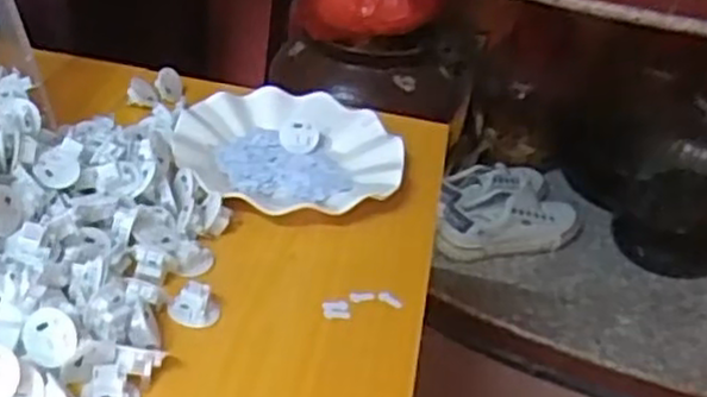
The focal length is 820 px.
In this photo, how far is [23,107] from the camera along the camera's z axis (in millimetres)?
564

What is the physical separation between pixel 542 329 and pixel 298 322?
2.549ft

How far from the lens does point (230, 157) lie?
2.219ft

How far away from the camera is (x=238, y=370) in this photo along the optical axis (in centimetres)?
50.0

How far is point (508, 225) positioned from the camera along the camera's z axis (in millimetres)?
1361

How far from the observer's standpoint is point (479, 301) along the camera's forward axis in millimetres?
1286

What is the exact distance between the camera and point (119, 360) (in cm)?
46.0

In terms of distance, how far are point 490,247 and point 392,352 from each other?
0.841 meters

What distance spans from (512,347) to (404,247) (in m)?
0.676

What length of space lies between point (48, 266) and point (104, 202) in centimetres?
7.6

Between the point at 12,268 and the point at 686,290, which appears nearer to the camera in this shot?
the point at 12,268

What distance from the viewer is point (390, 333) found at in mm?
548

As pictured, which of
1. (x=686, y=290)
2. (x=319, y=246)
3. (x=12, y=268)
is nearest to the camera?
(x=12, y=268)

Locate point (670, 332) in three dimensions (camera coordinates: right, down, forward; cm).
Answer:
(42.7, 18.2, 129.9)

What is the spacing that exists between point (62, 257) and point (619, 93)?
1.131 metres

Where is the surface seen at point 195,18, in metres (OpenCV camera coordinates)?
(-0.326, -0.374, 1.660)

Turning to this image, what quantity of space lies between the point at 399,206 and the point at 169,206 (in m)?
0.180

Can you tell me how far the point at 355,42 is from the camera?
126.2cm

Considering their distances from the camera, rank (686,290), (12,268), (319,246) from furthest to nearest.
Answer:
(686,290) > (319,246) > (12,268)

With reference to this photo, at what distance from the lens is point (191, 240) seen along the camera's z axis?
567 mm

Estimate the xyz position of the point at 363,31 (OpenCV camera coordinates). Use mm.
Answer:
(11, -252, 1252)
